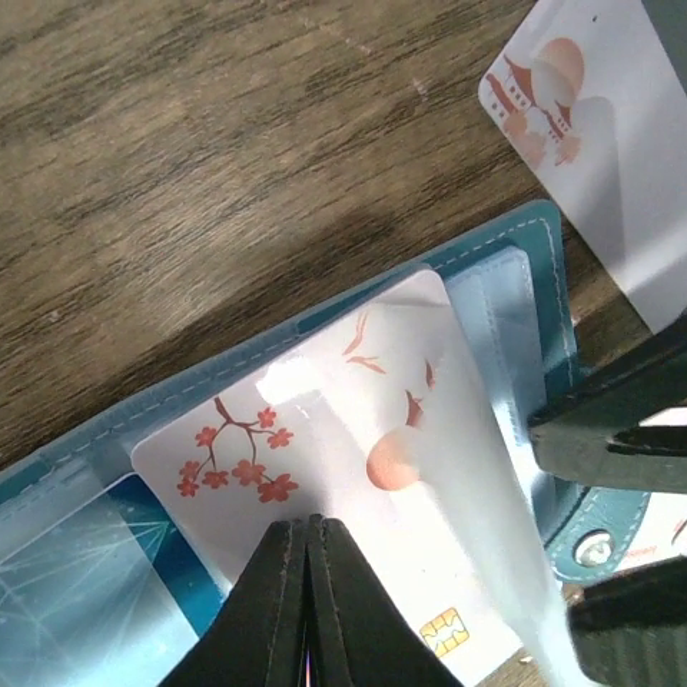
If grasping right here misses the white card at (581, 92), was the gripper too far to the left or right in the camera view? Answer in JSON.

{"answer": "left"}

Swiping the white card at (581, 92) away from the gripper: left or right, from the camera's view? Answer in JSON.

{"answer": "right"}

